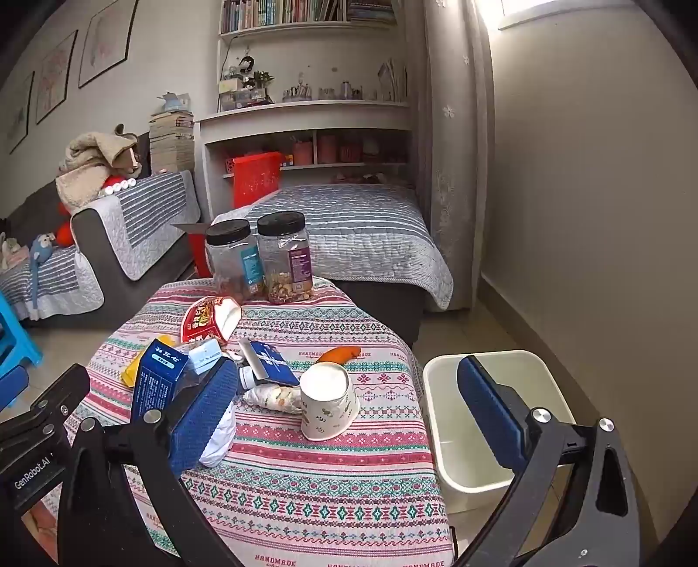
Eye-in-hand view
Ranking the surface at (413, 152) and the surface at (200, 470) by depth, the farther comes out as the surface at (413, 152).
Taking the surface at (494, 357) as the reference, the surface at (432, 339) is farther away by 42.3 cm.
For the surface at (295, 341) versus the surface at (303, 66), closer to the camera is the surface at (295, 341).
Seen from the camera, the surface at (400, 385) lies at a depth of 35.0 cm.
